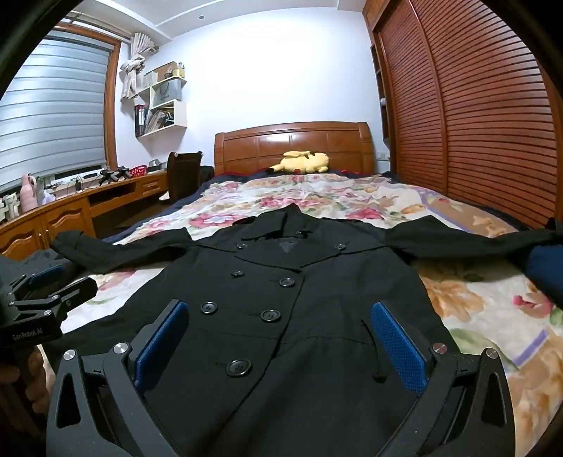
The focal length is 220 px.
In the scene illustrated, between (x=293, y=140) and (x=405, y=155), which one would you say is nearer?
(x=405, y=155)

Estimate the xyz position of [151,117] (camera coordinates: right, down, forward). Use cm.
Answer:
(-134.5, -137.6, 182.1)

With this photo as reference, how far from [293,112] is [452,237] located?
6.599ft

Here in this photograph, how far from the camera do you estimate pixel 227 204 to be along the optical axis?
3.666ft

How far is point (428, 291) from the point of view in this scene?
0.947 feet

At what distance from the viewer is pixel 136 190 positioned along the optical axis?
1527 mm

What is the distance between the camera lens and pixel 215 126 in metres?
1.996

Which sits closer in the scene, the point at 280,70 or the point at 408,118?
the point at 408,118

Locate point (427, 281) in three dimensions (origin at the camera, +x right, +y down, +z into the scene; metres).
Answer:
(0.236, 0.053, 0.310)

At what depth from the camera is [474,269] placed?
31.3 cm

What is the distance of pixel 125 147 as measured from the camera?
174.6 centimetres

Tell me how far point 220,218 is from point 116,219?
110.7cm

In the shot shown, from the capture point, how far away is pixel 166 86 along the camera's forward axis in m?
1.681

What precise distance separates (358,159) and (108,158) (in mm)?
2335

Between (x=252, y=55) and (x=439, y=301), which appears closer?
(x=439, y=301)

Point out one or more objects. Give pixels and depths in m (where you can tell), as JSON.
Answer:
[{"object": "black double-breasted coat", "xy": [282, 288]}, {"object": "blue garment", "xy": [547, 267]}, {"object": "desk", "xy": [70, 210]}, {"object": "yellow plush toy", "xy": [304, 161], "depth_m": 1.802}, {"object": "floral bedspread", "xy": [474, 302]}]

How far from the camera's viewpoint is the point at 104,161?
1546 mm

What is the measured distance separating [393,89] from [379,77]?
1.714ft
